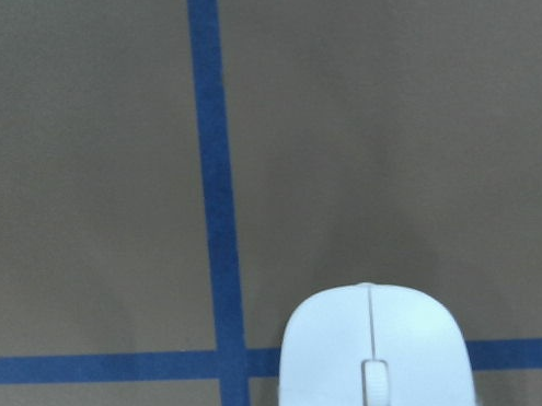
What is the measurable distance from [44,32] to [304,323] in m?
0.127

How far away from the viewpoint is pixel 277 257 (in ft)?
0.551

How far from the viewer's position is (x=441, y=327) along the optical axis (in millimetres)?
143

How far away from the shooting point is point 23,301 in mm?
179

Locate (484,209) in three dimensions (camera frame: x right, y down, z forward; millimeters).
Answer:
(68, 2, 159)

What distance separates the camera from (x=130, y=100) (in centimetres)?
16.9

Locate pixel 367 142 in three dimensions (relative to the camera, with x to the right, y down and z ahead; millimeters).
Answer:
(31, -19, 161)

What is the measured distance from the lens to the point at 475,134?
0.157m

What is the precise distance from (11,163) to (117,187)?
0.038 m

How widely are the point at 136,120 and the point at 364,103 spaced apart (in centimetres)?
7.5

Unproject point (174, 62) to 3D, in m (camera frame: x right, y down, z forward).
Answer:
(-0.031, -0.046, 0.166)

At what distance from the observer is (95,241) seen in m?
0.174

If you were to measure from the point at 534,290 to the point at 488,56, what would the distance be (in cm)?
7.5

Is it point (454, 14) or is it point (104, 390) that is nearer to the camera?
point (454, 14)

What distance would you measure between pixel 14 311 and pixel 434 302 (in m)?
0.140

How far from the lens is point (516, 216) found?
15.8 centimetres

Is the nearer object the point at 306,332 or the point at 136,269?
the point at 306,332

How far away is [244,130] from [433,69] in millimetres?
63

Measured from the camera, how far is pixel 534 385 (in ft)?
0.530

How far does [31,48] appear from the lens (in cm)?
17.1

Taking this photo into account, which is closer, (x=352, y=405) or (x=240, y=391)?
(x=352, y=405)
